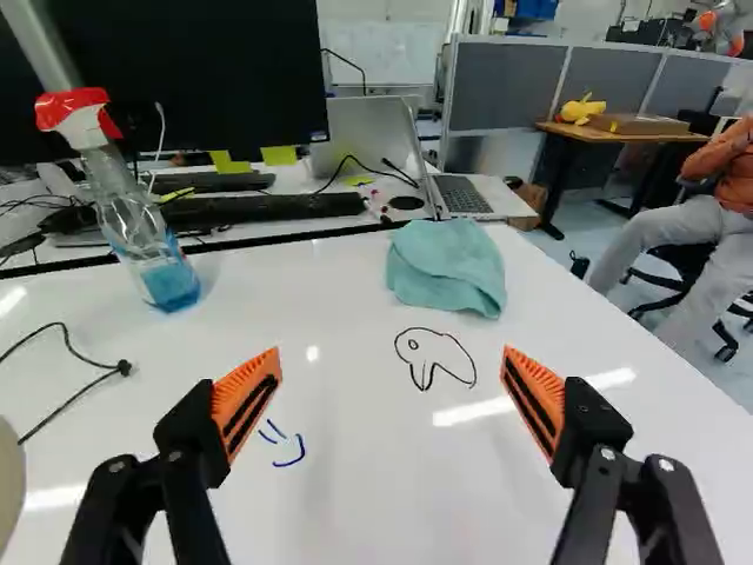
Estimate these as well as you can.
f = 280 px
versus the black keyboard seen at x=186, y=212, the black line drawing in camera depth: closer
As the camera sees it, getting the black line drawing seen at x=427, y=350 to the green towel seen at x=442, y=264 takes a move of 3.8 cm to the right, 11.7 cm up and 9.7 cm forward.
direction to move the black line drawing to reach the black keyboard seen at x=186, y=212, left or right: left
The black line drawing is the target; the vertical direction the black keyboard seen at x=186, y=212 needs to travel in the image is down.
